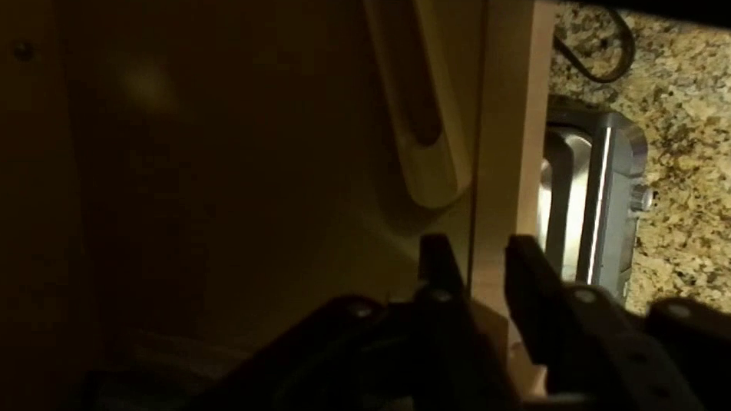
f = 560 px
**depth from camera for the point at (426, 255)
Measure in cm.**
15.6

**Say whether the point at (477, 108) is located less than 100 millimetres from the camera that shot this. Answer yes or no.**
no

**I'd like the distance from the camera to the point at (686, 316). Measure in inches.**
4.5

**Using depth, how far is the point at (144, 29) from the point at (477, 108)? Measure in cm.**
19.1

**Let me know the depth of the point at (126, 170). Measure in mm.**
338

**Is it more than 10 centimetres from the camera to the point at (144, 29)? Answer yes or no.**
yes

